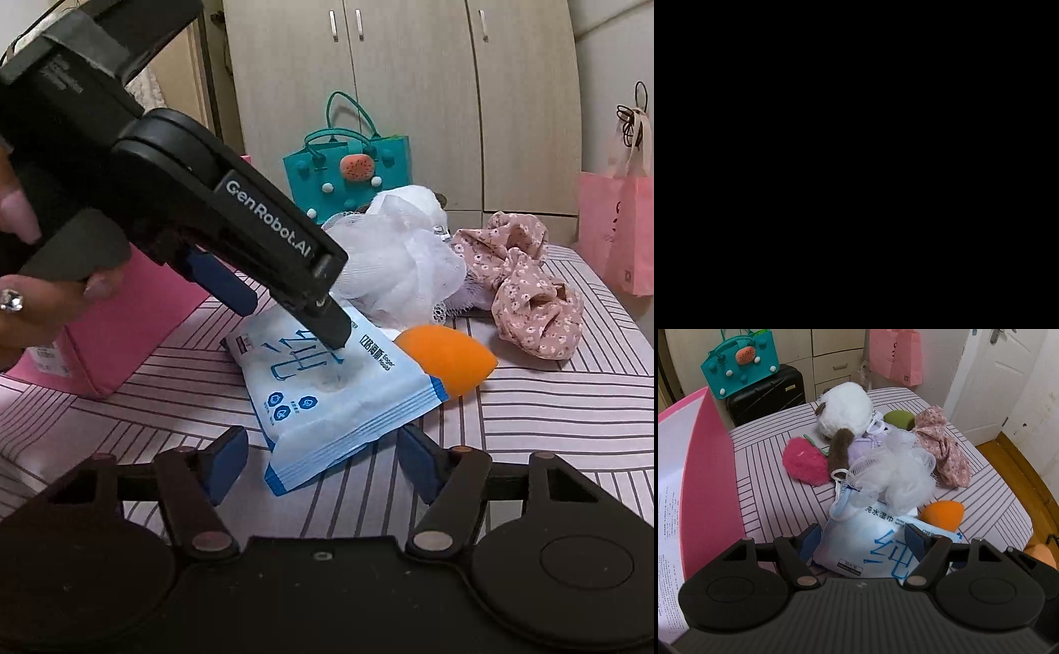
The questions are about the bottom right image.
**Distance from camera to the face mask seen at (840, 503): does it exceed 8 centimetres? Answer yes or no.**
Yes.

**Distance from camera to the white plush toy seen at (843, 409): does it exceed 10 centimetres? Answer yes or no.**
Yes.

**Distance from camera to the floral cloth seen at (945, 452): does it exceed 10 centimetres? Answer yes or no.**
Yes.

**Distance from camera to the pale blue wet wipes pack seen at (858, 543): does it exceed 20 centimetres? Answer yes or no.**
No.

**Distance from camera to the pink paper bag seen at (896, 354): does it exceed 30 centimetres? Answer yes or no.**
Yes.

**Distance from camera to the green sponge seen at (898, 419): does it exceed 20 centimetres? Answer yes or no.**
Yes.

